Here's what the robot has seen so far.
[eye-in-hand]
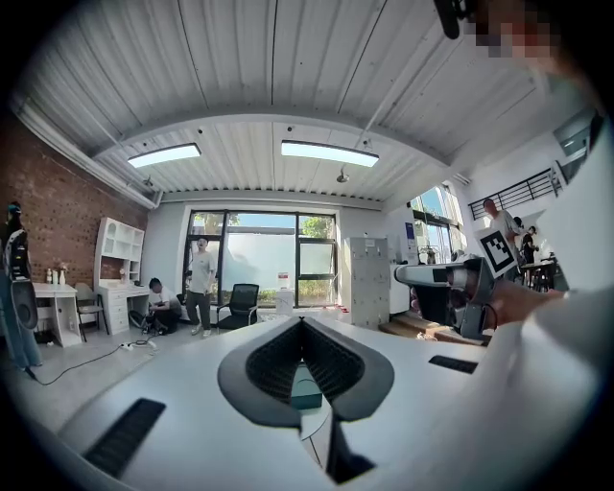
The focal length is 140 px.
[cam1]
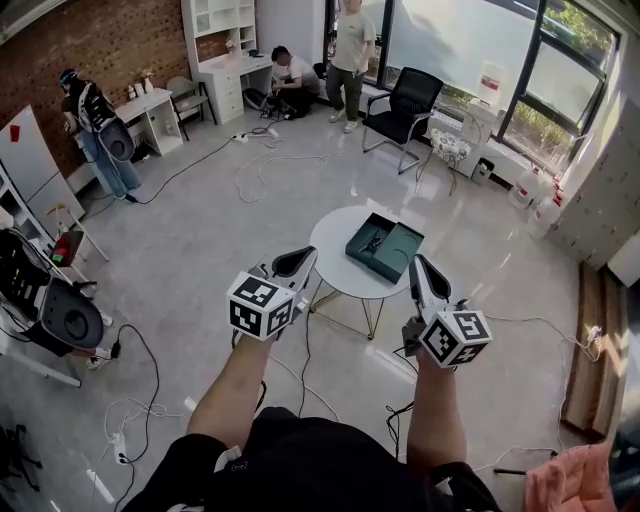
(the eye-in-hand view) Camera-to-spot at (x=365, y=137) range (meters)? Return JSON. {"estimate_m": 1.51}
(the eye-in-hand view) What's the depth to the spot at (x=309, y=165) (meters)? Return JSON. {"estimate_m": 2.13}
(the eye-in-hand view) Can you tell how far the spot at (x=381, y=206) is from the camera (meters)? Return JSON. {"estimate_m": 3.23}
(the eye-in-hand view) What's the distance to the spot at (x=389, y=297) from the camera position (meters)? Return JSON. {"estimate_m": 2.51}
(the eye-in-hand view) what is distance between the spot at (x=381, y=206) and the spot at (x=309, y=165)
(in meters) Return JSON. {"estimate_m": 2.16}
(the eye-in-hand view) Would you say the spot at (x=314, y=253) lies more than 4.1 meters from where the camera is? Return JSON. {"estimate": false}
